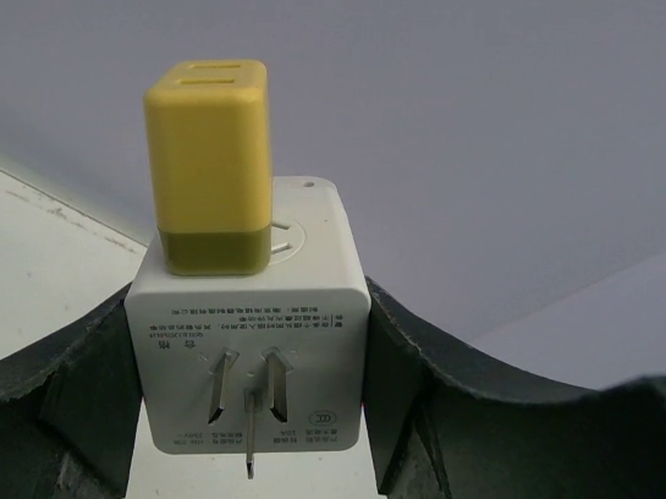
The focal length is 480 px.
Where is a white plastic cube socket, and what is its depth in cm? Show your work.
Pixel: (303, 308)
Opposite edges: (129, 318), (368, 312)
Size in pixels = sqrt((368 - 129)^2 + (318 - 312)^2) = 239 px
Physical size ≈ 5.7 cm
Depth = focal length * physical size / size in pixels = 480 * 5.7 / 239 = 11.4 cm
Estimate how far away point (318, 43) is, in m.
0.447
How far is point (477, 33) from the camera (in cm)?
45.4
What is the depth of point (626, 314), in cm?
74.6
